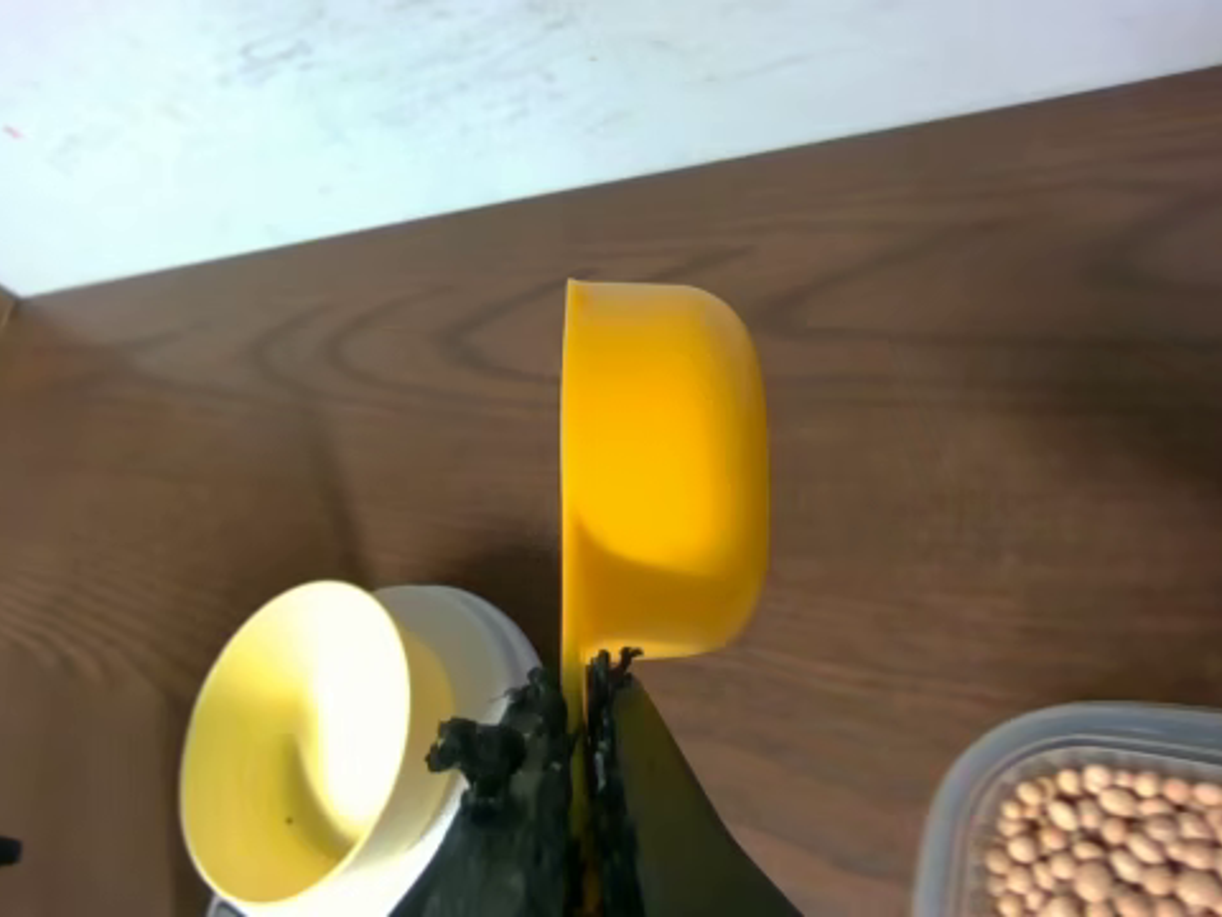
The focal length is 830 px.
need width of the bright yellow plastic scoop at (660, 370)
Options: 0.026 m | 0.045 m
0.026 m
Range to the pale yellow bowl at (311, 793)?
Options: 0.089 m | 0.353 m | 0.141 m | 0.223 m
0.353 m
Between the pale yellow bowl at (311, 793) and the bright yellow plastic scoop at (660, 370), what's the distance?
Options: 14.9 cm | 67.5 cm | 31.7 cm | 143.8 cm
31.7 cm
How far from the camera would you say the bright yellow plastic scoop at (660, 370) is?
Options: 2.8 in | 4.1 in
4.1 in
